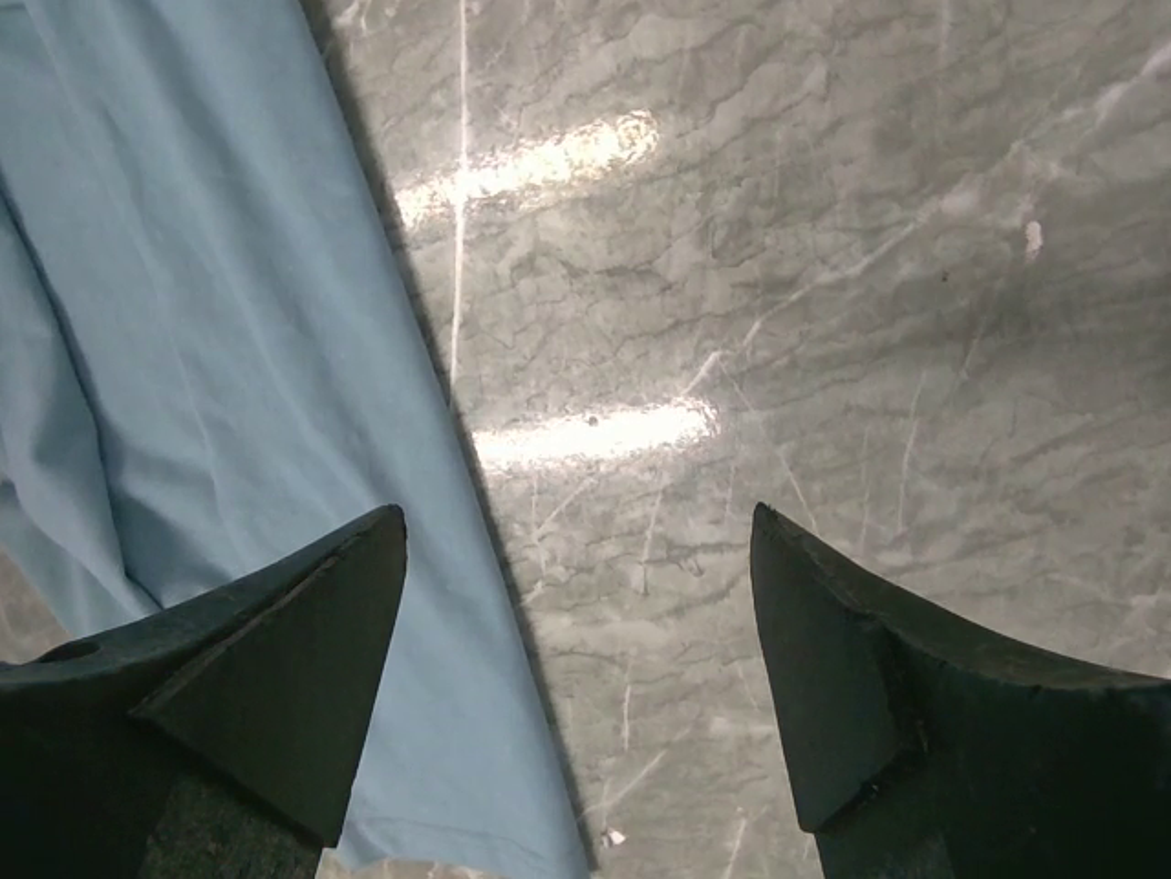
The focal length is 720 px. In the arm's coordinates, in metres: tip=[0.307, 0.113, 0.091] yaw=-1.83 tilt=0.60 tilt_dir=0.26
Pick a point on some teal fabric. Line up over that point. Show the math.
Teal fabric: at (222, 389)
Spot straight below the gripper: (668, 408)
Error right in the image: about -0.170 m
Error up in the image: about -0.009 m, after correcting for the viewing angle (in raw pixels, the point is above the landing spot)
Image right, in the arm's axes = (cos(yaw), sin(yaw)) = (cos(-1.83), sin(-1.83)) = (-0.256, -0.967)
Image up, in the arm's axes = (-sin(yaw), cos(yaw)) = (0.967, -0.256)
Move = error right * image right + error up * image up = -0.170 * (-0.256, -0.967) + (-0.009) * (0.967, -0.256) = (0.035, 0.167) m
New position = tip + move = (0.307, 0.113) + (0.035, 0.167) = (0.342, 0.280) m
Distance to move = sqrt(0.035^2 + 0.167^2) = 0.171 m
Lined up before the move (within 0.02 m)? 0.171 >= 0.02, so no
